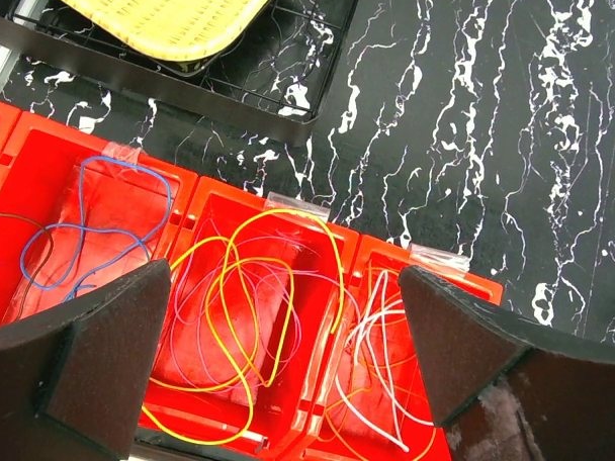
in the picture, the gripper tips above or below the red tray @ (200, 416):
above
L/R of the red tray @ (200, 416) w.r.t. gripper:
left
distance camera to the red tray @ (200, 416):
27.8 centimetres
